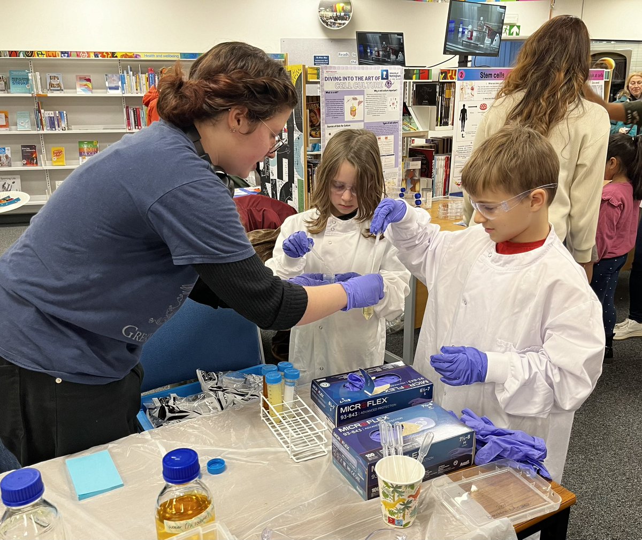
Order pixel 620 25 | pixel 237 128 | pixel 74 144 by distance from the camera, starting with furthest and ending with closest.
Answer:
pixel 620 25 > pixel 74 144 > pixel 237 128

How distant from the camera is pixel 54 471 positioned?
42.8 inches

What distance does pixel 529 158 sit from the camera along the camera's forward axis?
134cm

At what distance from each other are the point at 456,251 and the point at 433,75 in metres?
2.86

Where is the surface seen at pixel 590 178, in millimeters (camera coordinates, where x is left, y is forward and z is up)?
(-1115, 2215, 379)

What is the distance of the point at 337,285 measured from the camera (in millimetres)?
1388

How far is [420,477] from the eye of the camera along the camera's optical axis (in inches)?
35.4

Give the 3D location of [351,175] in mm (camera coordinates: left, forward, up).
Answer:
(-109, 1890, 334)

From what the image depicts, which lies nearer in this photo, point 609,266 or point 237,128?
point 237,128

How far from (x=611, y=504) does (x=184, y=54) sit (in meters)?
7.19

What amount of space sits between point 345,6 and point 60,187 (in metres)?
8.15

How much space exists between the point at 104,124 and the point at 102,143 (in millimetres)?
262

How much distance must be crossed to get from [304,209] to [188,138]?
85.8 inches

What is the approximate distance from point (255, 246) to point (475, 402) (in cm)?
169

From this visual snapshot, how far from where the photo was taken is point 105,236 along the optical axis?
1.06m

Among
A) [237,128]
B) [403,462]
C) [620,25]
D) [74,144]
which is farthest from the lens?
[620,25]

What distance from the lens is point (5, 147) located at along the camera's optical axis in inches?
277

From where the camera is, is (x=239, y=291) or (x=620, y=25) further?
(x=620, y=25)

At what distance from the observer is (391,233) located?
1728mm

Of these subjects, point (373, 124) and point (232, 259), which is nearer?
point (232, 259)

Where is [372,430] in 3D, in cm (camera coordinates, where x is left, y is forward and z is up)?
(-11, 110, -33)

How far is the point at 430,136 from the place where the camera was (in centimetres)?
425

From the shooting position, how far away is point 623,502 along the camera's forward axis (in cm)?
210
